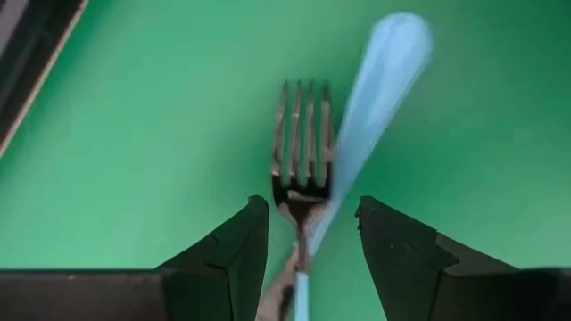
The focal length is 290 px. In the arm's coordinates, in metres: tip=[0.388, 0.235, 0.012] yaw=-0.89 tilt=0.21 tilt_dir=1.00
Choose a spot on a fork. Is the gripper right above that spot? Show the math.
Fork: pixel (302, 156)
Spot straight below the gripper: (314, 211)
Error right in the picture ~ -0.005 m
Error up in the picture ~ 0.022 m
Picture right, in the arm's axes = (cos(yaw), sin(yaw)) = (cos(-0.89), sin(-0.89)) = (0.629, -0.777)
Picture up, in the arm's axes = (-sin(yaw), cos(yaw)) = (0.777, 0.629)
Move = error right * picture right + error up * picture up = -0.005 * (0.629, -0.777) + 0.022 * (0.777, 0.629) = (0.014, 0.018) m
New position = tip + move = (0.388, 0.235) + (0.014, 0.018) = (0.402, 0.253) m
Length of the move = sqrt(0.014**2 + 0.018**2) = 0.023 m
Lined up (within 0.02 m)? 0.023 >= 0.02, so no
